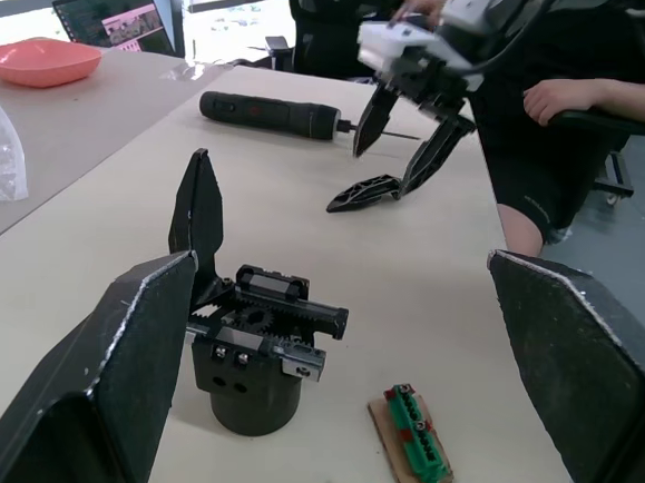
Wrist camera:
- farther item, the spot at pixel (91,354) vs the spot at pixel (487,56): the spot at pixel (487,56)
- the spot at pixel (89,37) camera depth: 100.2 centimetres
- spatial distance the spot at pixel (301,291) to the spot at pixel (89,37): 108.0 centimetres
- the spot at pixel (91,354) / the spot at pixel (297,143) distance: 45.7 centimetres
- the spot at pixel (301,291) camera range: 21.5 centimetres
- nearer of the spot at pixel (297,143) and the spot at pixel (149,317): the spot at pixel (149,317)
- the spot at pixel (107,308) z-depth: 6.8 centimetres
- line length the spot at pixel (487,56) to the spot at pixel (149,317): 30.6 centimetres
